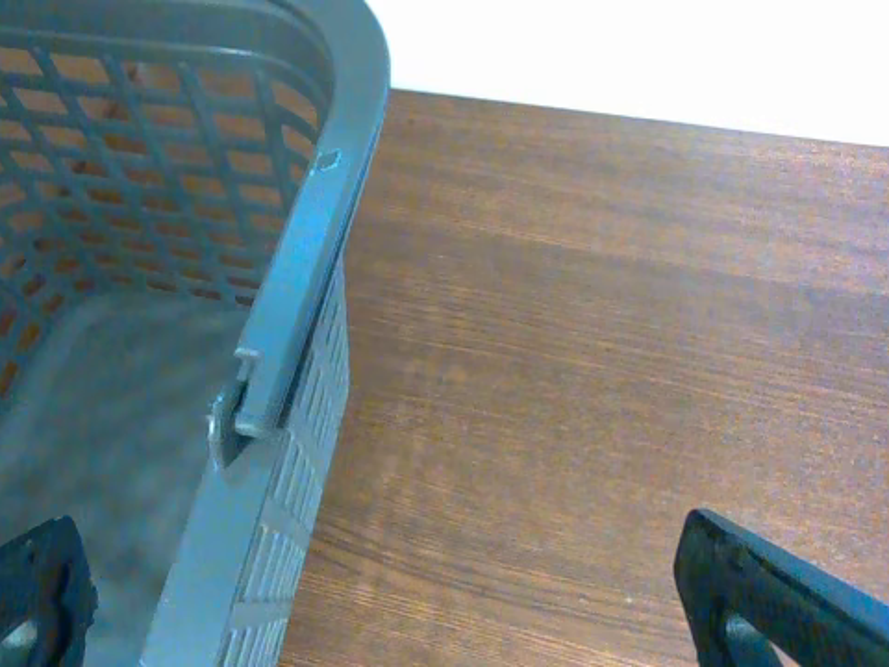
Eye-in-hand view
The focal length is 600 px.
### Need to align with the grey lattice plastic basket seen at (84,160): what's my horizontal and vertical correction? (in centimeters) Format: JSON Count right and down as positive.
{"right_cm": -17.3, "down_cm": -1.1}

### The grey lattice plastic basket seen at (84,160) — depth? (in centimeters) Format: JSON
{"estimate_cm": 34.4}

